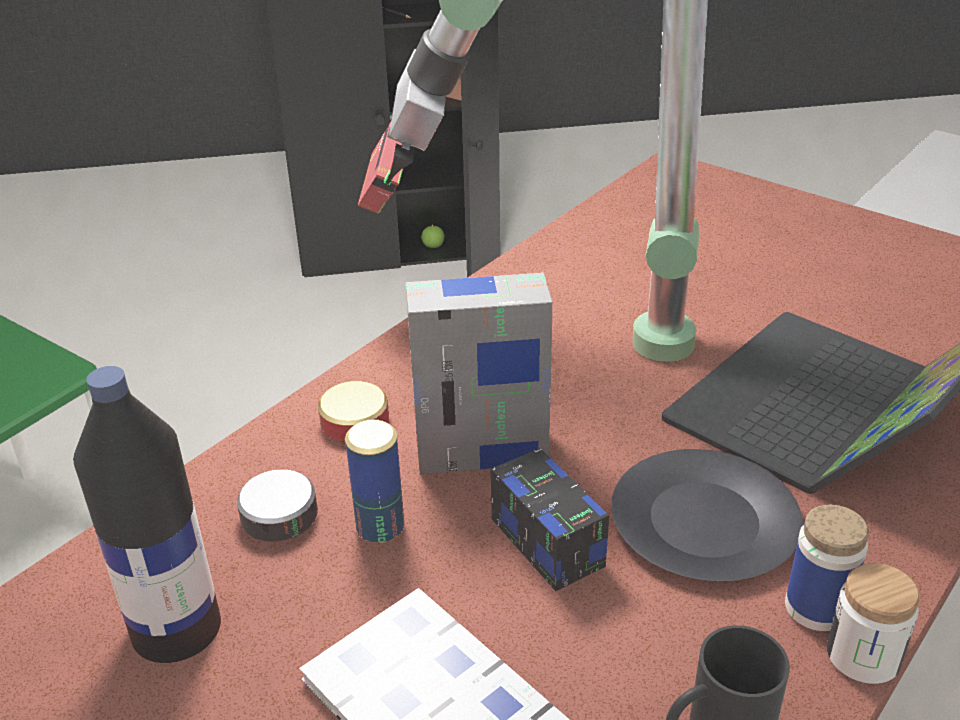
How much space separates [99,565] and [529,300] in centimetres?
53.5

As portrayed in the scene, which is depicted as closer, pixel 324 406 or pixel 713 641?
pixel 713 641

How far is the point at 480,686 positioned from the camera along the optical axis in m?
0.972

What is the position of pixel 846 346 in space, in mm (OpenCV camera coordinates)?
(484, -18, 1401)

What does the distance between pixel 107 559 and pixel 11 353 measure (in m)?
1.274

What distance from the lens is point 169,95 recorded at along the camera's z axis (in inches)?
146.18

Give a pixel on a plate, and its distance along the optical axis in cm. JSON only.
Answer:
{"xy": [706, 514], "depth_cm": 116.4}

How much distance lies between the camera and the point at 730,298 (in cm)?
152.5

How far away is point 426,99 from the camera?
1.244m

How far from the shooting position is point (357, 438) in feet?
3.540

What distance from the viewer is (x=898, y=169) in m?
2.972

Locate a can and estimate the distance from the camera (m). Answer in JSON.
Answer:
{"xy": [375, 480], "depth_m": 1.086}

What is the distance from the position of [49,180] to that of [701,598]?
3.301 metres

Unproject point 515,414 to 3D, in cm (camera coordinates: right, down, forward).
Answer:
(4.0, 6.1, 119.4)

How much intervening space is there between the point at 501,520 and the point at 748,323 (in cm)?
52.8

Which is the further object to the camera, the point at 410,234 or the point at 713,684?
the point at 410,234

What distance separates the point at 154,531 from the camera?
0.925 meters

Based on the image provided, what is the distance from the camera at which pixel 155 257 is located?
10.774 ft

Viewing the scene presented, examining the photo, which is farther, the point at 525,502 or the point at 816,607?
the point at 525,502
